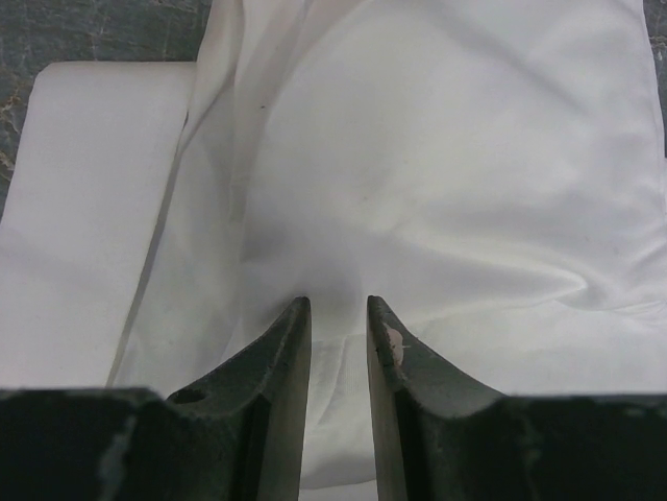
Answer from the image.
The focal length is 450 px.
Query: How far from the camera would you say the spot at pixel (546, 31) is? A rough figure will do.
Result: approx. 7 inches
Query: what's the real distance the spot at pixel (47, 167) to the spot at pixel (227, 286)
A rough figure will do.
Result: approx. 3 inches
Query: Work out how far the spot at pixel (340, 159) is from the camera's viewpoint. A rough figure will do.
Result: approx. 7 inches
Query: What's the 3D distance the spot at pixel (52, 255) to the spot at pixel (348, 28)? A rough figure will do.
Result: approx. 5 inches
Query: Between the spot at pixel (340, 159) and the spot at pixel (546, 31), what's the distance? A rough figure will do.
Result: approx. 4 inches
